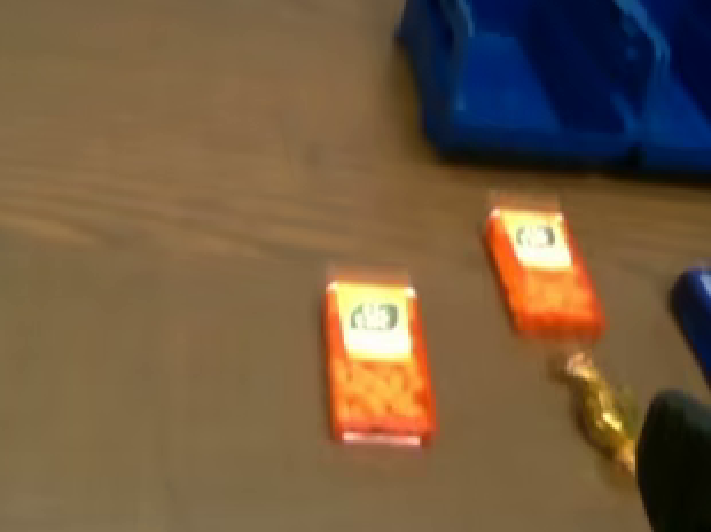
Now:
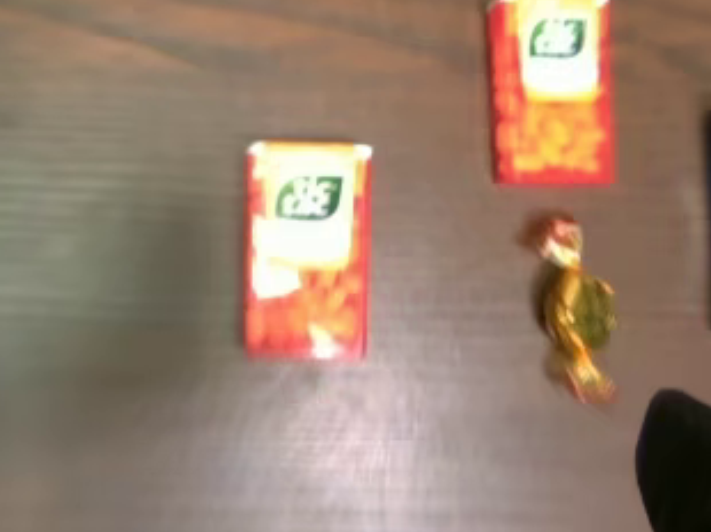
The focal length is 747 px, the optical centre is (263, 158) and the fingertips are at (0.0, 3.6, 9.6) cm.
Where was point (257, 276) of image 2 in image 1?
[340, 368]
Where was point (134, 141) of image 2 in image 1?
[241, 296]
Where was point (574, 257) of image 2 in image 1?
[594, 375]
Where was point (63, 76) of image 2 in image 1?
[189, 258]
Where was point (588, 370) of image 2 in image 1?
[627, 454]
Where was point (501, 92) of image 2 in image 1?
[505, 273]
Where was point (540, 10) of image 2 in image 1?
[518, 221]
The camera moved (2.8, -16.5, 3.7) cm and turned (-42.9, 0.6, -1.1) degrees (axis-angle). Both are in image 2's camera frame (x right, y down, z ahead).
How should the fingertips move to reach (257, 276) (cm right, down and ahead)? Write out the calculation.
In image 1: (340, 368)
Lens distortion: small
Corrected for the turn = (340, 368) rotated by (42.9, -0.6, 1.1) degrees = (339, -224)
Shift in y = -224 - 276 = -500 px
Pixels from centre = -224 - 158 = -382 px
Depth = (focal length * move down - pixels from centre * move ahead) / shift = (747 * (-16.5) - (-382) * 3.7) / (-500) = (-12325.5 - (-1413.4)) / (-500) = -10912.1 / (-500) = 21.8 cm
Right of the camera = (x - centre x) * depth / focal length = (257 - 263) * 21.8 / 747 = -0.2 cm
Down from the camera = (y - centre y) * depth / focal length = (276 - 158) * 21.8 / 747 = 3.4 cm
From the fingertips = (right, down, depth) - fingertips = (-0.2, 3.4, 21.8) - (0.0, 3.6, 9.6) = (-0.2, -0.2, 12.2) cm
Would closing now pinch that exact spot? no
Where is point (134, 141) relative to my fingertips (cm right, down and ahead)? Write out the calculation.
In image 1: (241, 296)
Lens distortion: small
Corrected for the turn = (241, 296) rotated by (42.9, -0.6, 1.1) degrees = (232, -317)
Shift in y = -317 - 141 = -458 px
Pixels from centre = -317 - 158 = -475 px
Depth = (focal length * move down - pixels from centre * move ahead) / shift = (747 * (-16.5) - (-475) * 3.7) / (-458) = (-12325.5 - (-1757.5)) / (-458) = -10568 / (-458) = 23.1 cm
Right of the camera = (x - centre x) * depth / focal length = (134 - 263) * 23.1 / 747 = -4.0 cm
Down from the camera = (y - centre y) * depth / focal length = (141 - 158) * 23.1 / 747 = -0.5 cm
From the fingertips = (right, down, depth) - fingertips = (-4.0, -0.5, 23.1) - (0.0, 3.6, 9.6) = (-4.0, -4.1, 13.5) cm
Would closing now pinch that exact spot? no
